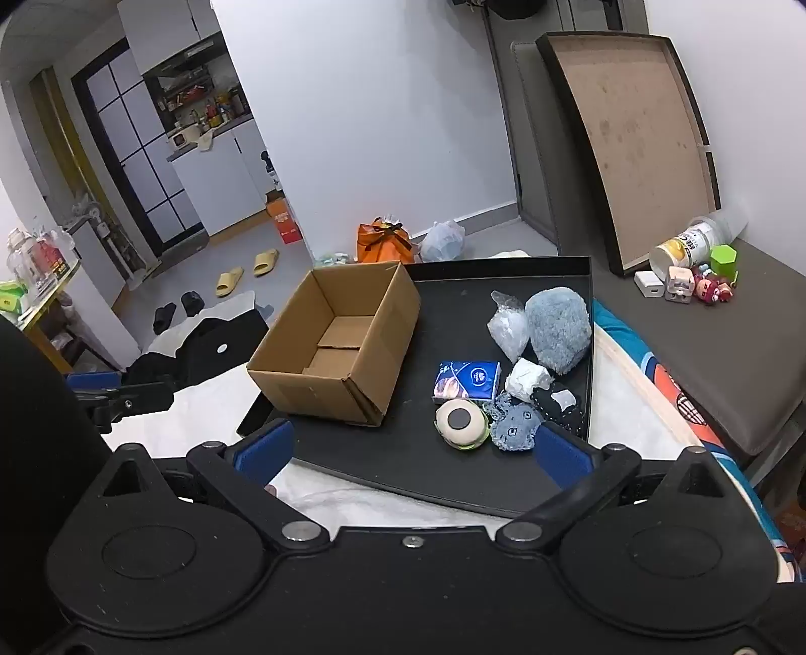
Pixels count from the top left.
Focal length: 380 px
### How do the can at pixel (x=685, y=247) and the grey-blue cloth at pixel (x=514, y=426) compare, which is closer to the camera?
grey-blue cloth

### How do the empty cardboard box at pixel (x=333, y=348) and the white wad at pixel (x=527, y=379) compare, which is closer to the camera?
white wad

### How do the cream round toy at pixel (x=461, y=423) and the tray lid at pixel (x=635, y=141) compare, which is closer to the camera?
cream round toy

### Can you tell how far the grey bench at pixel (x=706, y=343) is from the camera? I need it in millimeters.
397

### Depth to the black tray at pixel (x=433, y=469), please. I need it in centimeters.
37.2

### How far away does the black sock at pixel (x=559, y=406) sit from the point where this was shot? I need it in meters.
0.351

